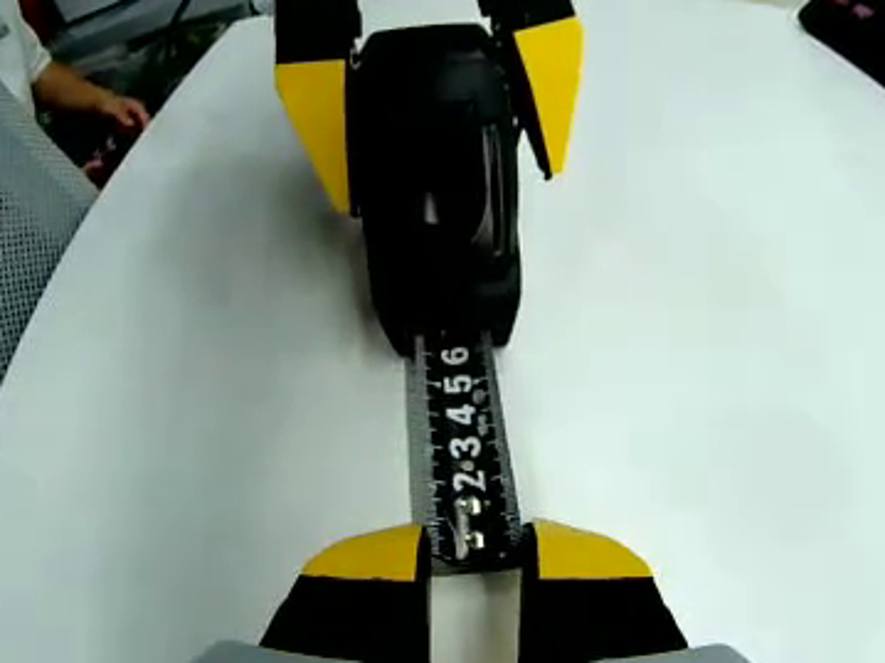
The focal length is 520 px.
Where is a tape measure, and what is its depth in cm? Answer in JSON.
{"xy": [462, 476], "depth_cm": 12.7}
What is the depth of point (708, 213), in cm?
21.2
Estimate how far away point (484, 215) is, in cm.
14.4
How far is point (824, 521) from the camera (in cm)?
11.7
